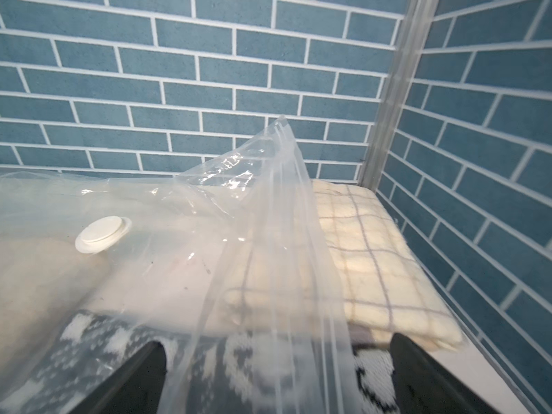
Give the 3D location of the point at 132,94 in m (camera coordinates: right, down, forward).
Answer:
(-0.255, -0.185, 0.413)

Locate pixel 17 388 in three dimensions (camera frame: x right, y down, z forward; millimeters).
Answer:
(-163, 107, 139)

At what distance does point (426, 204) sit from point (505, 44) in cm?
20.9

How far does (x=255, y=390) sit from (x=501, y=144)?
1.191 feet

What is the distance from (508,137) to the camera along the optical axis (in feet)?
0.919

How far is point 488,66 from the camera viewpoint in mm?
308

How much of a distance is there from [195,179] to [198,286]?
0.279 metres

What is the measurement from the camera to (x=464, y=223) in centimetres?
33.1

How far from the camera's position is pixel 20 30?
356 mm

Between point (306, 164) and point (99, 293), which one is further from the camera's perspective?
point (306, 164)

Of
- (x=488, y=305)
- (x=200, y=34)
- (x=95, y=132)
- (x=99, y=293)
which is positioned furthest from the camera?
(x=95, y=132)

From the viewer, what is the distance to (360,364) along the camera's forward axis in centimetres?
16.6

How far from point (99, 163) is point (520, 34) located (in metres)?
0.667

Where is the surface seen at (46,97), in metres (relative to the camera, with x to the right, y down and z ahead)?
(-0.398, -0.176, 0.399)

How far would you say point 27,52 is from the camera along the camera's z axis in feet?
1.209

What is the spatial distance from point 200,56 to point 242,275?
35.7 centimetres

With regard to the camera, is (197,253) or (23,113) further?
(23,113)

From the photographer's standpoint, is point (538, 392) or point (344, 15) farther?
point (344, 15)

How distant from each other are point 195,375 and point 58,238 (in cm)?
21.7

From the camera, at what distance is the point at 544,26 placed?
0.253 metres

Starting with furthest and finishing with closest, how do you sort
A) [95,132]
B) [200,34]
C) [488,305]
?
[95,132] → [200,34] → [488,305]

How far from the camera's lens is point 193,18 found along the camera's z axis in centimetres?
37.3

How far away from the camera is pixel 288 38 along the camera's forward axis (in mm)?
404
